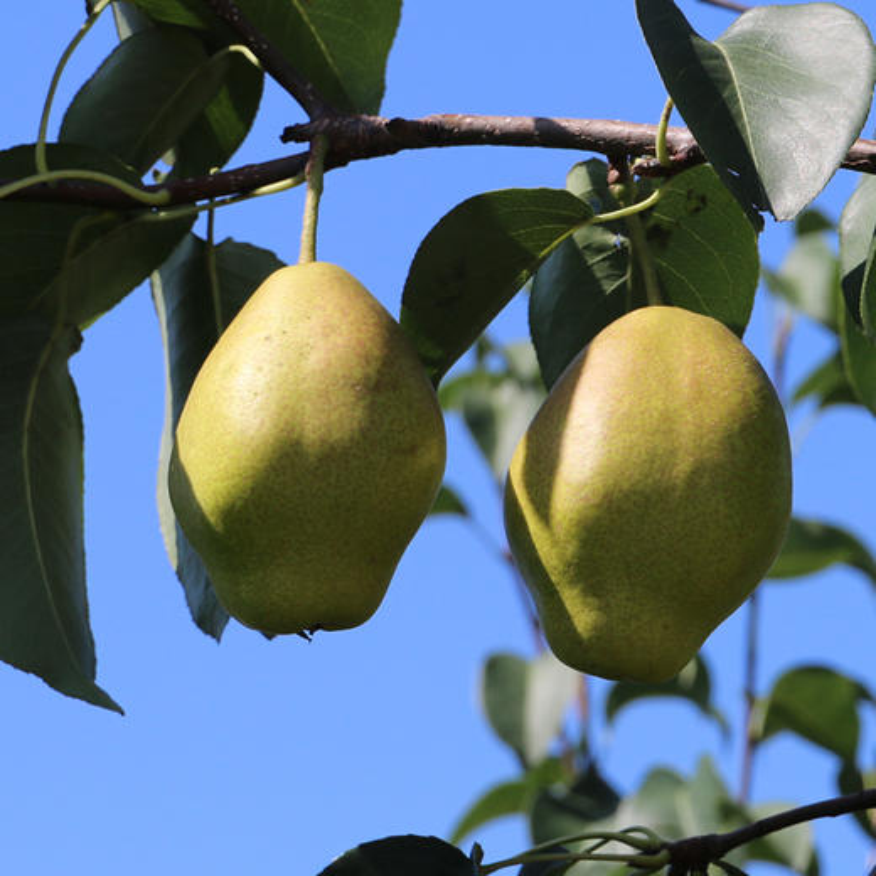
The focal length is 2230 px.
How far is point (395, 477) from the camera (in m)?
0.51
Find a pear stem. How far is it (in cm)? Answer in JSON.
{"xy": [312, 199], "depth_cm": 57.5}
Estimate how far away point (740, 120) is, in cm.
52.4
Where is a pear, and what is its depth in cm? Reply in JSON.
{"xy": [307, 452], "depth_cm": 50.7}
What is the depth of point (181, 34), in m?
0.67
